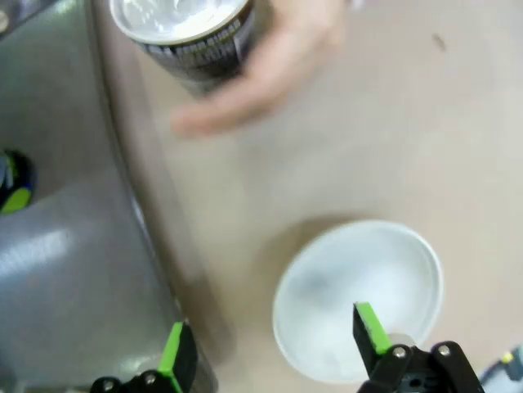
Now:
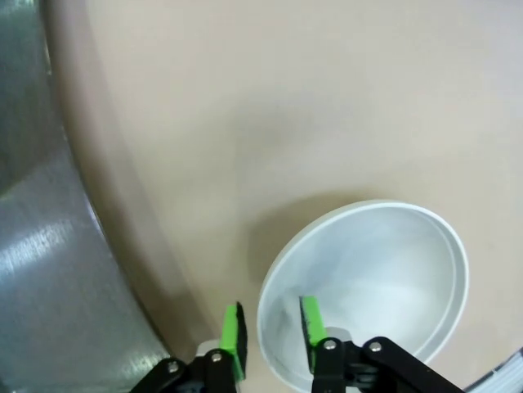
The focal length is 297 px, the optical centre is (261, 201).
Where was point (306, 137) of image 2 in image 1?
[315, 170]
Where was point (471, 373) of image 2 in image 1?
hidden
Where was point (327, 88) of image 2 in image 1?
[334, 131]
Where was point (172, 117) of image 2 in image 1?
[209, 147]
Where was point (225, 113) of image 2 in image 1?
[252, 147]
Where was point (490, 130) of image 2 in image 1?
[468, 166]
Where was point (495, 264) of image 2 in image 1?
[472, 280]
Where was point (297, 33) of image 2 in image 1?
[313, 85]
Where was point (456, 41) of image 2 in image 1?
[443, 91]
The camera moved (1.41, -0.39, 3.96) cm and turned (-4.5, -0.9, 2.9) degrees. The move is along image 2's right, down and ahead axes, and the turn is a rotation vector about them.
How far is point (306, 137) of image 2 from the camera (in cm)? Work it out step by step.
Same point in image 1: (315, 170)
Lens distortion: small
With the camera's turn undone = (315, 170) rotated by (4.5, 0.9, -2.9) degrees = (318, 143)
Disparity in x = 318 - 306 = 12 px
Pixels from centre = 318 - 261 = 57 px
Depth = (focal length * move right - pixels from centre * move ahead) / disparity = (297 * 1.41 - 57 * 3.96) / 12 = (418.77 - 225.72) / 12 = 193.05 / 12 = 16.1 cm
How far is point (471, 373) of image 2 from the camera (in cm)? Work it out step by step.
Same point in image 1: hidden, so can't triangulate
Depth by eye ≈ 20.3 cm
